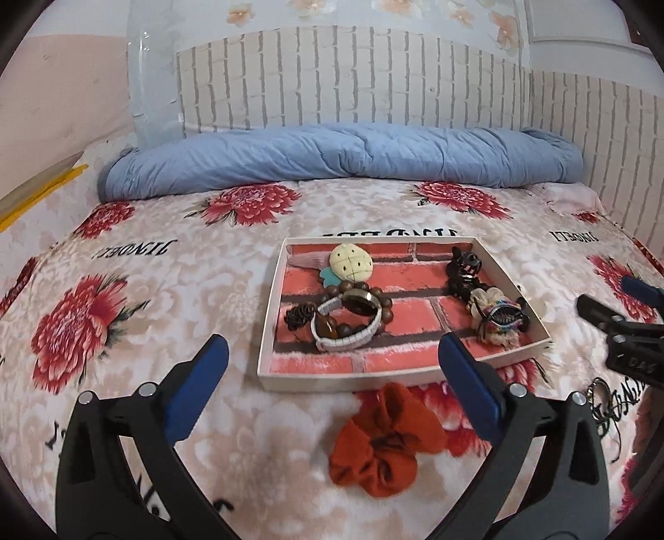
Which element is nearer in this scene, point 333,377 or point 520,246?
point 333,377

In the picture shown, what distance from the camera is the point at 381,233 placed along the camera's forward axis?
474 mm

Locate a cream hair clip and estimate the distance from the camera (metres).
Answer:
(352, 263), 0.335 metres

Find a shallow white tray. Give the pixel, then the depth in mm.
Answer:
(266, 332), 246 mm

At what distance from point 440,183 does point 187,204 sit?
2.535ft

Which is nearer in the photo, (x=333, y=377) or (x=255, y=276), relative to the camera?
(x=333, y=377)

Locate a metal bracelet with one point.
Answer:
(600, 395)

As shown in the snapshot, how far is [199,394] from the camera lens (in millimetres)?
78

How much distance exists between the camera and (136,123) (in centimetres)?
81.6

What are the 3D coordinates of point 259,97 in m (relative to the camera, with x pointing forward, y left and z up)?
(0.923, 0.320, 0.734)

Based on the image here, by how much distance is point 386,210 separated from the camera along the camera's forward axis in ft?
1.807

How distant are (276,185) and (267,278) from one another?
0.426m

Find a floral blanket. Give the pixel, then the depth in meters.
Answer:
(125, 332), 0.260 meters

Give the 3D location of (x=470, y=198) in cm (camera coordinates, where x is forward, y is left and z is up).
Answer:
(64.5, -39.8, 19.0)

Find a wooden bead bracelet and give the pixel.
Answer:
(374, 301)

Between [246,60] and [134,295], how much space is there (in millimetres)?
1058

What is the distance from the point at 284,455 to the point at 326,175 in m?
0.708

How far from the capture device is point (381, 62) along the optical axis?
33.67 inches

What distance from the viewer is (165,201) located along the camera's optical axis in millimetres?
679

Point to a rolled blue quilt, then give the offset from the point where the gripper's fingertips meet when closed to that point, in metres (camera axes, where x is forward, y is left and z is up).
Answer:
(332, 158), offset (0.577, -0.002, 0.345)

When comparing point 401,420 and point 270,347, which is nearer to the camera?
point 401,420

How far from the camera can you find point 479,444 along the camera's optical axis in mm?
163

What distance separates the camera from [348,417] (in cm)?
20.4
